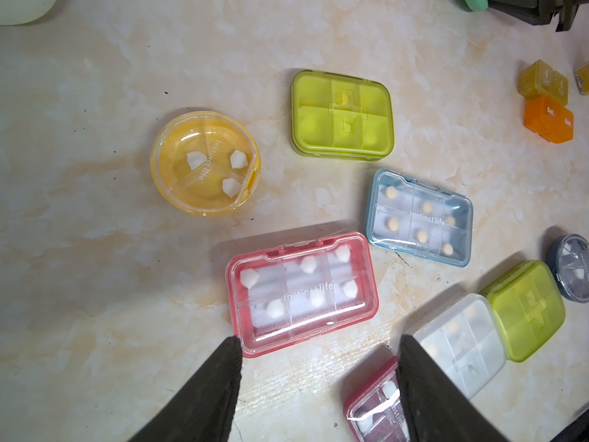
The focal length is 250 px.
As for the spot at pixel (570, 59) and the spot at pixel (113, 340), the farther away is the spot at pixel (570, 59).
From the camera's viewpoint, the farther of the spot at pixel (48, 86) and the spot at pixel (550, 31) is the spot at pixel (550, 31).
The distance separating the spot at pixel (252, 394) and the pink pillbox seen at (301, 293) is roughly 8.0 cm.
